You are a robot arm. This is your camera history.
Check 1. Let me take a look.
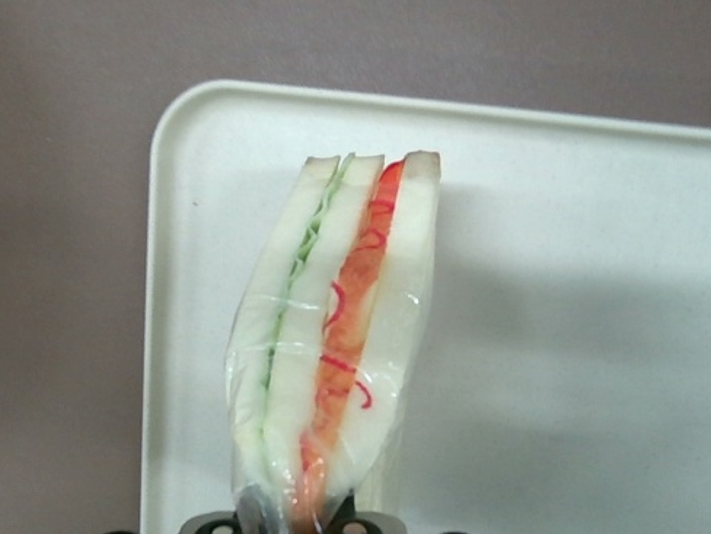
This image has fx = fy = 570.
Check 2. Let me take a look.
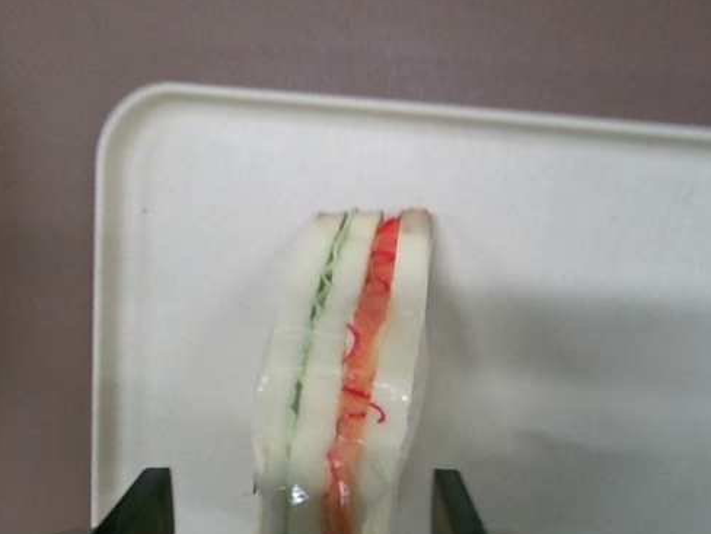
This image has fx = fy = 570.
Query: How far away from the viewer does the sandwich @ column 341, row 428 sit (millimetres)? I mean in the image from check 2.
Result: About 159 mm.
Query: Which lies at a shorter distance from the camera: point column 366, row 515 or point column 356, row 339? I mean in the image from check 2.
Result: Point column 366, row 515.
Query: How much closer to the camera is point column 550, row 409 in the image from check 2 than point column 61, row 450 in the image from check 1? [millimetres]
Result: 64 mm.
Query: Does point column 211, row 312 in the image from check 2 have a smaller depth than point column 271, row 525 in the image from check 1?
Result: No.
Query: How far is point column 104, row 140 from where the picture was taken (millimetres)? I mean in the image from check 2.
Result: About 239 mm.
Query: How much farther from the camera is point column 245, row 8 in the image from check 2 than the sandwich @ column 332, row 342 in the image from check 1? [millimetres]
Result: 86 mm.
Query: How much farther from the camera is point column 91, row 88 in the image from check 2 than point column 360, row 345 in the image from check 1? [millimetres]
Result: 102 mm.
